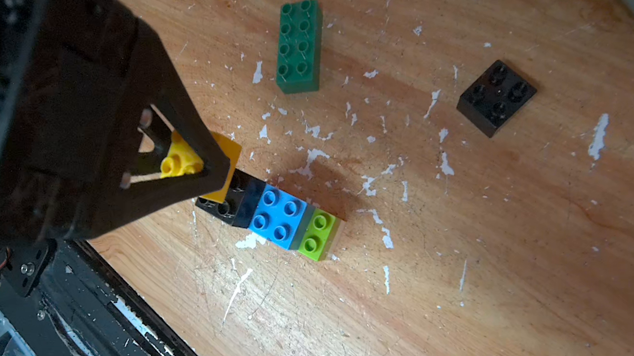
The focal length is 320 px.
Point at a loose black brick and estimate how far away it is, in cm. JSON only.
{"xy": [496, 96], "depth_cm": 20.9}
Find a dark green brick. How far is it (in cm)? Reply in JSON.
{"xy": [299, 47], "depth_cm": 25.6}
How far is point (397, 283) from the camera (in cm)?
23.7
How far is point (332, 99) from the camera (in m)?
0.268
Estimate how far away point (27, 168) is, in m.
0.082
